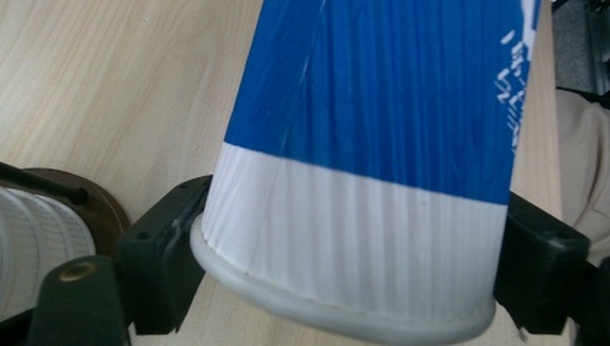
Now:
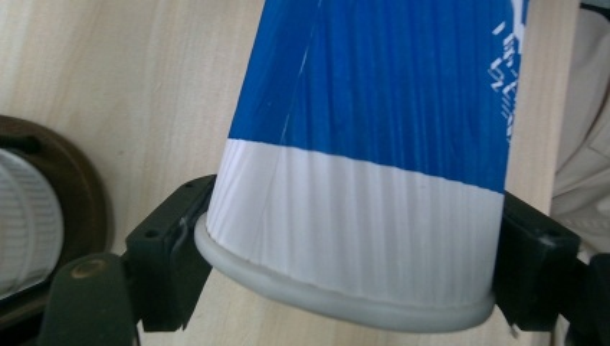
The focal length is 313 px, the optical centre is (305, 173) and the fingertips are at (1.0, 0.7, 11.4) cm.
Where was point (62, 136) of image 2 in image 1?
[106, 190]
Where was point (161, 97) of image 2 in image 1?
[197, 157]
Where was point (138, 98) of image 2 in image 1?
[176, 158]
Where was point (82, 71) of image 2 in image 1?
[131, 134]
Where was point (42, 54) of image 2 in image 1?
[100, 121]
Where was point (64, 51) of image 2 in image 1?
[118, 118]
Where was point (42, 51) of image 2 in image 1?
[100, 118]
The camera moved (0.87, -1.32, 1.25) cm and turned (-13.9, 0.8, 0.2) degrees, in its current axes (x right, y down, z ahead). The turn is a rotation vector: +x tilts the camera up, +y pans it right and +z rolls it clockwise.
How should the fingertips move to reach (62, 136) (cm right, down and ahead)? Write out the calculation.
Same point in image 1: (106, 190)
Lens distortion: small
Without the rotation = (106, 190) rotated by (13.9, -0.8, -0.2) degrees = (96, 114)
Shift in x = 96 − 62 = 34 px
Pixels from centre = 96 − 305 = -209 px
Depth = (focal length × move right − pixels from centre × move ahead) / shift = (313 × 0.87 − (-209) × 1.25) / 34 = (272.31 − (-261.25)) / 34 = 533.56 / 34 = 15.7 cm
Right of the camera = (x − centre x) × depth / focal length = (62 − 305) × 15.7 / 313 = -12.2 cm
Down from the camera = (y − centre y) × depth / focal length = (136 − 173) × 15.7 / 313 = -1.9 cm
From the fingertips = (right, down, depth) − fingertips = (-12.2, -1.9, 15.7) − (1.0, 0.7, 11.4) = (-13.2, -2.6, 4.3) cm
Would closing now pinch that exact spot? no
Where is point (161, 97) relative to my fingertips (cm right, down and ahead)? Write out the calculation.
Same point in image 1: (197, 157)
Lens distortion: small
Without the rotation = (197, 157) rotated by (13.9, -0.8, -0.2) degrees = (187, 78)
Shift in x = 187 − 161 = 26 px
Pixels from centre = 187 − 305 = -118 px
Depth = (focal length × move right − pixels from centre × move ahead) / shift = (313 × 0.87 − (-118) × 1.25) / 26 = (272.31 − (-147.5)) / 26 = 419.81 / 26 = 16.1 cm
Right of the camera = (x − centre x) × depth / focal length = (161 − 305) × 16.1 / 313 = -7.4 cm
Down from the camera = (y − centre y) × depth / focal length = (97 − 173) × 16.1 / 313 = -3.9 cm
From the fingertips = (right, down, depth) − fingertips = (-7.4, -3.9, 16.1) − (1.0, 0.7, 11.4) = (-8.4, -4.6, 4.7) cm
Would closing now pinch that exact spot? no
